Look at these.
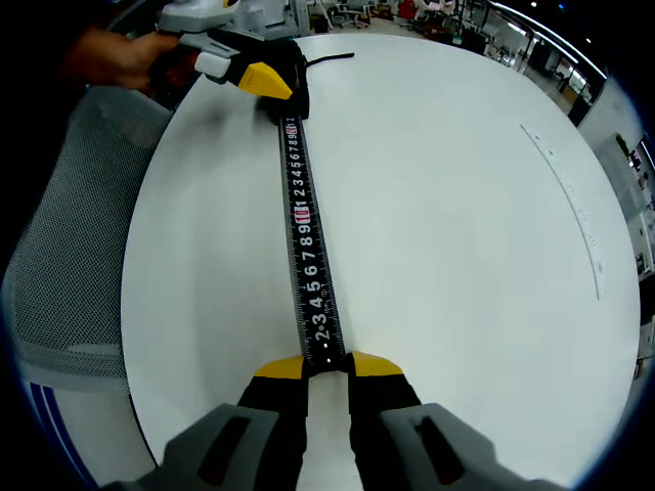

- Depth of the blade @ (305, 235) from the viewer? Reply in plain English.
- I'd say 13.3 cm.
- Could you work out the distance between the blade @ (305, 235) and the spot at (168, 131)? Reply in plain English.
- Somewhere around 31.9 cm.
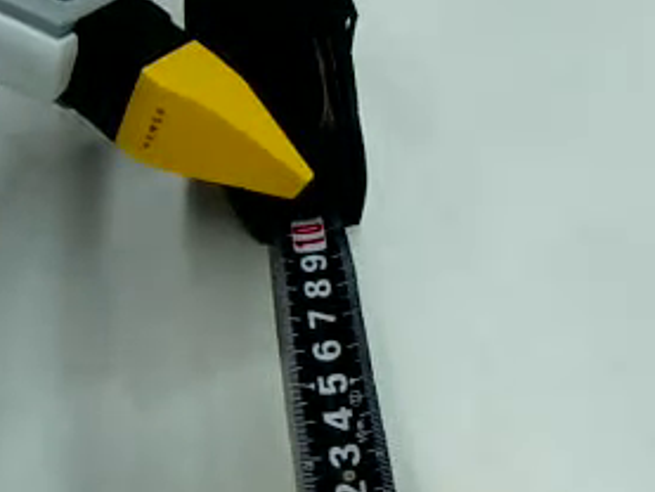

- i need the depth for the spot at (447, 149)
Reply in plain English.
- It's about 18.1 cm away.
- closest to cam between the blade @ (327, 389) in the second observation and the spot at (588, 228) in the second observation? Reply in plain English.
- The blade @ (327, 389) in the second observation, by the look of it.
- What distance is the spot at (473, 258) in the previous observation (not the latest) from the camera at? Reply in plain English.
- Close to 13.9 cm.
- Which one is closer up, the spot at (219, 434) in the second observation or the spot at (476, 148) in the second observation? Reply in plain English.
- The spot at (219, 434) in the second observation sits closer.
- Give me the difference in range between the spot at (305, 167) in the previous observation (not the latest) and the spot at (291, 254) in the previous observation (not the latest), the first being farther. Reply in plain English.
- Depth difference is 2.6 cm.
